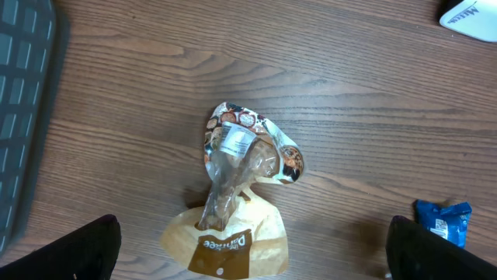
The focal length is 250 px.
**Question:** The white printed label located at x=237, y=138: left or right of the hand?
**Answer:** left

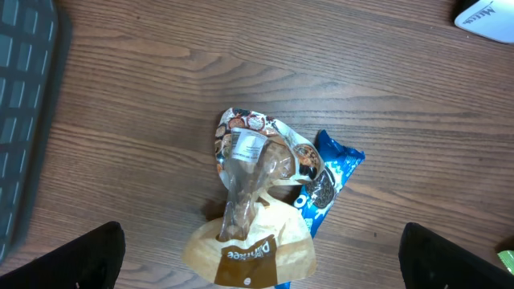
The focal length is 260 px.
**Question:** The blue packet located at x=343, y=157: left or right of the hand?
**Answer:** right

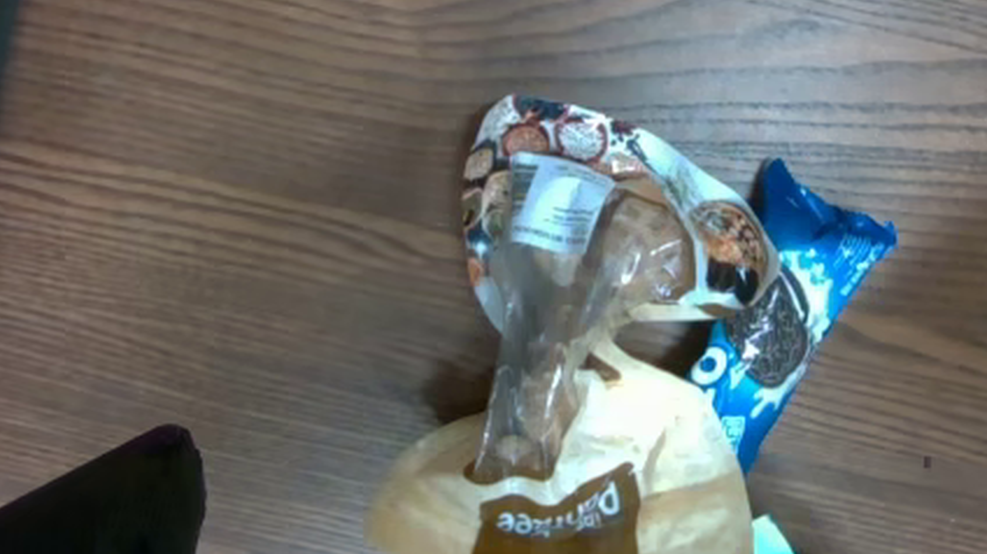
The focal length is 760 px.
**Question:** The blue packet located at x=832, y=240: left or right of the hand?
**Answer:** right

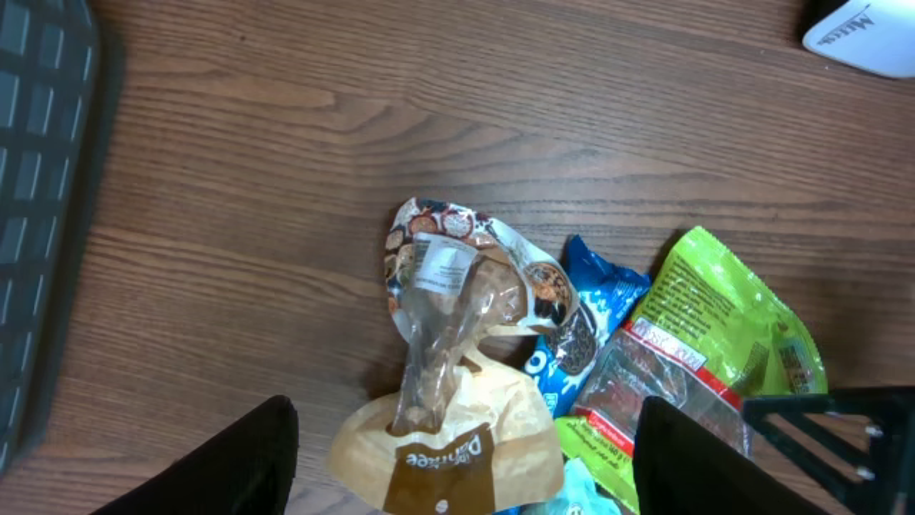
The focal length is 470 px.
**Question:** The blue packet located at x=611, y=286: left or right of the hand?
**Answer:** right

